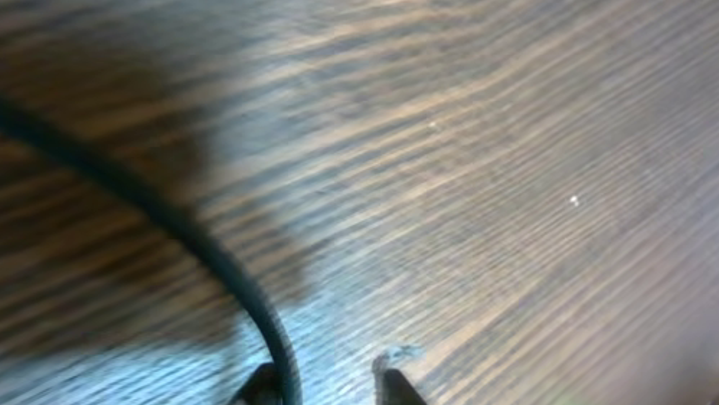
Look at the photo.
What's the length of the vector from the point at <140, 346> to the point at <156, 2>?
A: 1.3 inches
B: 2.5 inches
B
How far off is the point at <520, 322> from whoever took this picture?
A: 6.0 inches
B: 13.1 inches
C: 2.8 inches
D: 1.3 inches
A
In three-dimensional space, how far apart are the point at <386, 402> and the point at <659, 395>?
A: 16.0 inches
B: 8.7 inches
B
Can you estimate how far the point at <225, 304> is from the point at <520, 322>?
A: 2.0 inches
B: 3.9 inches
B
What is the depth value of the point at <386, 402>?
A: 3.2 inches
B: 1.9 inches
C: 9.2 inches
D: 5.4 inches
A
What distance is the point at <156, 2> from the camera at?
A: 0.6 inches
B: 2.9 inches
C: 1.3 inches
B
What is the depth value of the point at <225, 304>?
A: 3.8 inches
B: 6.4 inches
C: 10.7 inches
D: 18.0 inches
A
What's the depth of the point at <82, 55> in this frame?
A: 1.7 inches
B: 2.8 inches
B
